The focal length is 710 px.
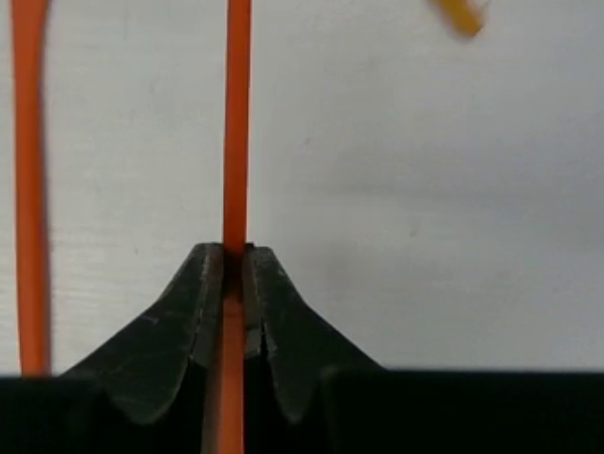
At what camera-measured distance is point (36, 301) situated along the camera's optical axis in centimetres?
20.4

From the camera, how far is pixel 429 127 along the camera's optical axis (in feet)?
0.669

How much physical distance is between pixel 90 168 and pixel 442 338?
0.118 metres

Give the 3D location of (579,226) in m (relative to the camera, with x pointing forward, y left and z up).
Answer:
(0.219, -0.082, 0.001)

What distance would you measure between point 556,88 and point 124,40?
0.403 ft

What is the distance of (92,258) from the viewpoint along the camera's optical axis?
8.04 inches

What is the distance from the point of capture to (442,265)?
0.714 ft

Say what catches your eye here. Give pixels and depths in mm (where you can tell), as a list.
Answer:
- orange knife (29,6): 180 mm
- red-orange utensil (238,59)

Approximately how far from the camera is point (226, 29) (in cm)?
18.8

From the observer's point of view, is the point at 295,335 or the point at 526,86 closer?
the point at 295,335

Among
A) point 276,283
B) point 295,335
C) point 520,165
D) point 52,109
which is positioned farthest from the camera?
point 520,165

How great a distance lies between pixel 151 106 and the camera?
19.3cm

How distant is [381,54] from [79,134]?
88 millimetres

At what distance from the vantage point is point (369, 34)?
7.63 inches

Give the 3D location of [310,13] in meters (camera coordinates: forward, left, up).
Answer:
(0.190, -0.002, 0.058)

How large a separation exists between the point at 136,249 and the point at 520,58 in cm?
12.3

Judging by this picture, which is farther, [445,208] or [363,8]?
[445,208]

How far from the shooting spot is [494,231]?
0.216m
